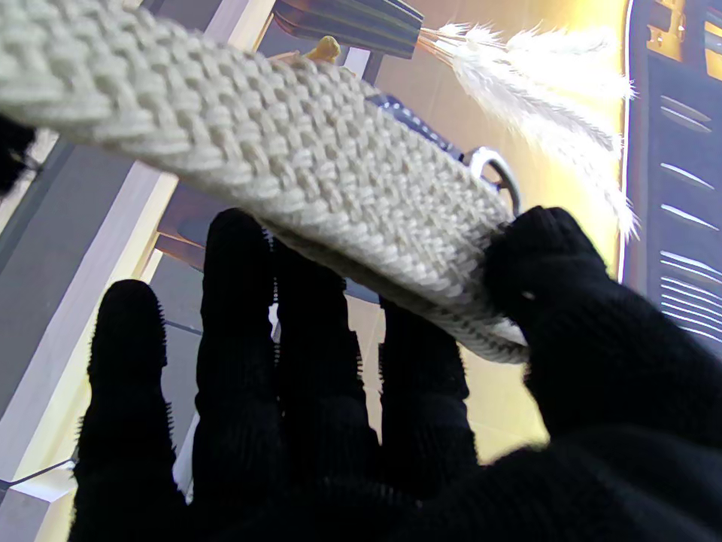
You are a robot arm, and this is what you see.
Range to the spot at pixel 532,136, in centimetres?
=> Looks like 55 centimetres.
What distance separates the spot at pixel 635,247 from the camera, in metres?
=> Approximately 0.53 metres.
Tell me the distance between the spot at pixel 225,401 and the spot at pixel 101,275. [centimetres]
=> I'd say 36 centimetres.
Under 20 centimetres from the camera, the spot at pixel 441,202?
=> yep
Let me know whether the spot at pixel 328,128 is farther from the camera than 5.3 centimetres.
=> yep
